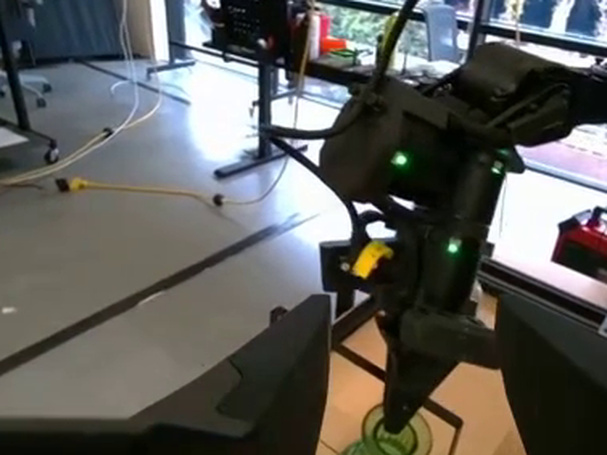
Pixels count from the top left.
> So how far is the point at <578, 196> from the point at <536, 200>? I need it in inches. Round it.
12 inches.
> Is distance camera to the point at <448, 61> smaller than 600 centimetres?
Yes.
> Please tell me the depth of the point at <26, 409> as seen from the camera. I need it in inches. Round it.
66 inches.
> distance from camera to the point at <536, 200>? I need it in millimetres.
2972 millimetres.
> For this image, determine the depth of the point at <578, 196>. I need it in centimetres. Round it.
304 centimetres.
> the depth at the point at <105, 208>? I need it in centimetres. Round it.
278 centimetres.
